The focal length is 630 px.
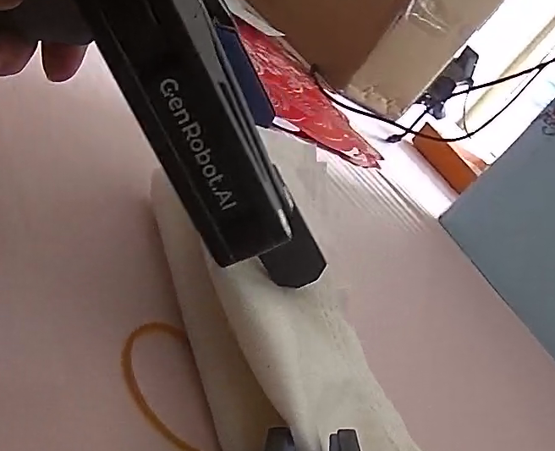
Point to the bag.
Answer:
(309, 364)

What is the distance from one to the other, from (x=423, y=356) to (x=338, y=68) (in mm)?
483

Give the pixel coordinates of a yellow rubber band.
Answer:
(156, 388)

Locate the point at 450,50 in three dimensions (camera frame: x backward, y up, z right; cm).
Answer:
(-75.2, 22.3, 21.2)

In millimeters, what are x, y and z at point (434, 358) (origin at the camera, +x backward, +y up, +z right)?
(-319, -69, 82)

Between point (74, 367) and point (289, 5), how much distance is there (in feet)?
2.312

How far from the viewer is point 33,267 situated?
17.6cm

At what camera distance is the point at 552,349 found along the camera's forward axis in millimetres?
470

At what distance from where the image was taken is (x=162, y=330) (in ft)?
0.636

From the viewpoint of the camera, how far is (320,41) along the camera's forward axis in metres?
0.743

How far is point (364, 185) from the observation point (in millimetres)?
474

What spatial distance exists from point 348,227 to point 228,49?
0.560ft

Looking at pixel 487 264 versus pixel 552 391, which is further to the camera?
pixel 487 264

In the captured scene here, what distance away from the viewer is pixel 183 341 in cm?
19.6

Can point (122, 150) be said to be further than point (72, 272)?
Yes

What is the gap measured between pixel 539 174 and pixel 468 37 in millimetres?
316

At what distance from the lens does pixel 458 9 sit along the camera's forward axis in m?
0.704

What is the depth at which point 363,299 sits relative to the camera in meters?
0.317

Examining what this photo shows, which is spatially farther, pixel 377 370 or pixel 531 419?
pixel 531 419
